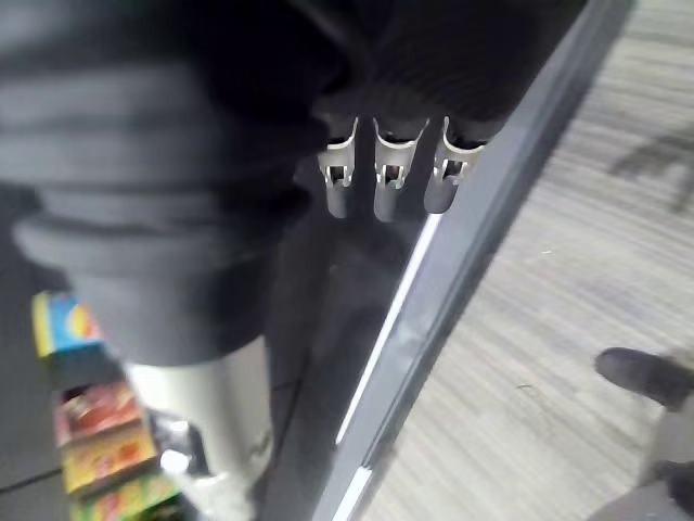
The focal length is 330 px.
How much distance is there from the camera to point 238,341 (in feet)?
0.23

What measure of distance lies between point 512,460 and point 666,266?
46.1 cm

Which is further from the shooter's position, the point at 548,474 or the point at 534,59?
the point at 548,474

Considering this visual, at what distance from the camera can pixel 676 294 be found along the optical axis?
47.8 cm

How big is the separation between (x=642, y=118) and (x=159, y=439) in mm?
671

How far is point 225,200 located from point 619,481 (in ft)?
2.59

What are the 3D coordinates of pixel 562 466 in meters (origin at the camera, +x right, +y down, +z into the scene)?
(0.419, 0.361, 0.610)

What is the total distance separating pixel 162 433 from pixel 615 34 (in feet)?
2.36

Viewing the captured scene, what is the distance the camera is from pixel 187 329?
0.06 meters

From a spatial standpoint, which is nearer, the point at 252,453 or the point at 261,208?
the point at 261,208

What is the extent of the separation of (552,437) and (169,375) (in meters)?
0.76

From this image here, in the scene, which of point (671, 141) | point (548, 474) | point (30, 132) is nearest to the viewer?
point (30, 132)

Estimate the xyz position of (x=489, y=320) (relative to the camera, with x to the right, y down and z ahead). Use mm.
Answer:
(308, 97, 668)

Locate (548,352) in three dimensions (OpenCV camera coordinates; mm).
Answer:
(384, 145, 600)

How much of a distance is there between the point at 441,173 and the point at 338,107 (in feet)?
0.25

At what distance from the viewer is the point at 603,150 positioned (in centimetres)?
50.3

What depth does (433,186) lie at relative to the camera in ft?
0.47

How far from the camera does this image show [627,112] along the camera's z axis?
1.564 feet

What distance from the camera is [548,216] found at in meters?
0.57

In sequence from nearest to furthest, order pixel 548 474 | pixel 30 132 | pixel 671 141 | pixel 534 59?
pixel 30 132, pixel 534 59, pixel 671 141, pixel 548 474

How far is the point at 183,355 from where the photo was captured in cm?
6.6

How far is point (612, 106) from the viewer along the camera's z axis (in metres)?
0.49
